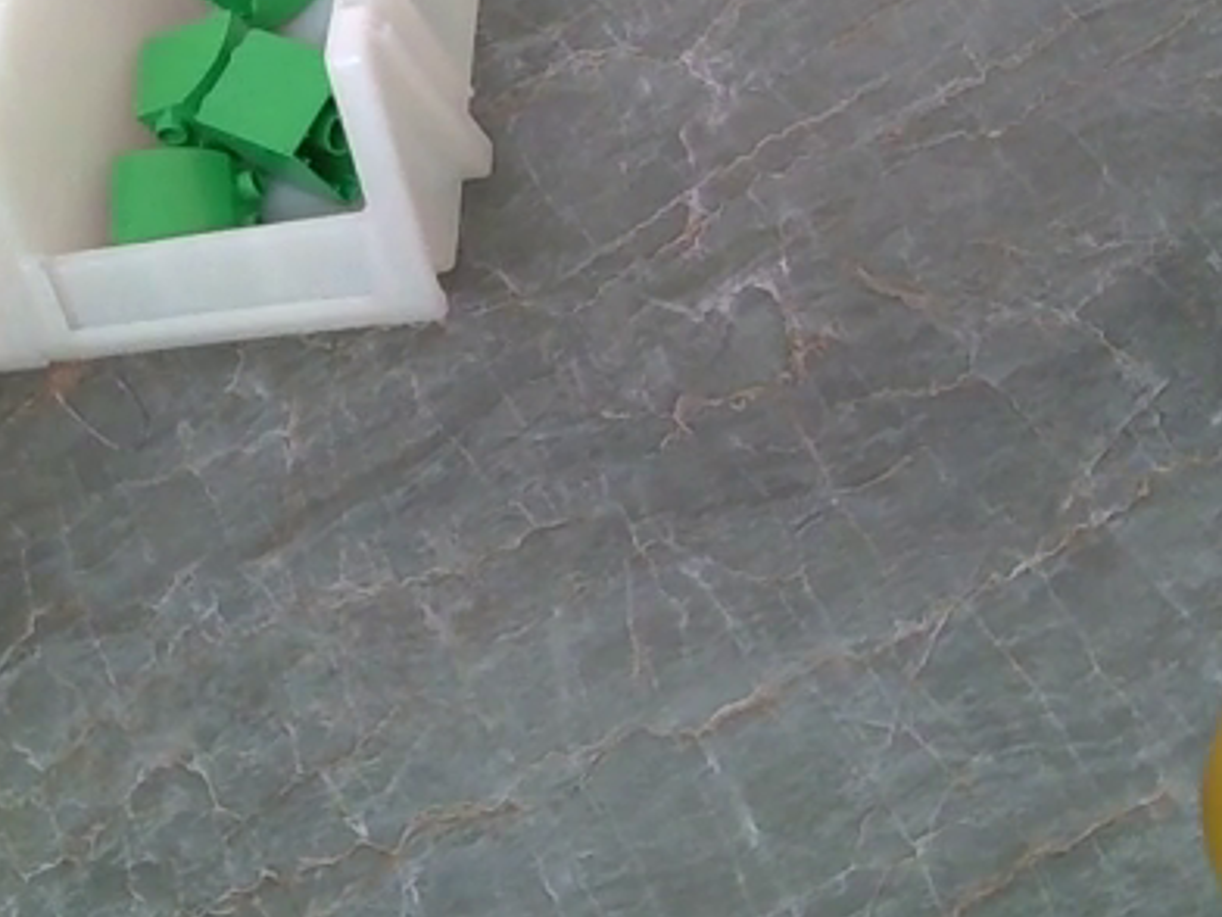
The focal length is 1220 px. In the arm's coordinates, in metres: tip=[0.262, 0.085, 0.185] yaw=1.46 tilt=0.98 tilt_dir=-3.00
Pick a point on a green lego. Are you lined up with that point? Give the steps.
Green lego: pixel (166, 191)
Where the gripper would land if it went straight down: (913, 854)
Error right in the picture ≈ -0.178 m
Error up in the picture ≈ 0.170 m
Picture right, in the arm's axes = (cos(yaw), sin(yaw)) = (cos(1.46), sin(1.46)) = (0.111, 0.994)
Picture up, in the arm's axes = (-sin(yaw), cos(yaw)) = (-0.994, 0.111)
Move = error right × picture right + error up × picture up = -0.178 × (0.111, 0.994) + 0.170 × (-0.994, 0.111) = (-0.189, -0.158) m
New position = tip + move = (0.262, 0.085) + (-0.189, -0.158) = (0.073, -0.073) m
Distance to move = √((-0.189)² + (-0.158)²) = 0.246 m
Lined up (within 0.02 m)? 0.246 ≥ 0.02, so no
